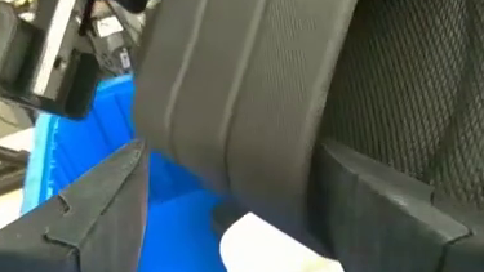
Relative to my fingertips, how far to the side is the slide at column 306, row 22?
With respect to the gripper tips, the lateral displacement of the slide at column 306, row 22 is 1.5 cm right.
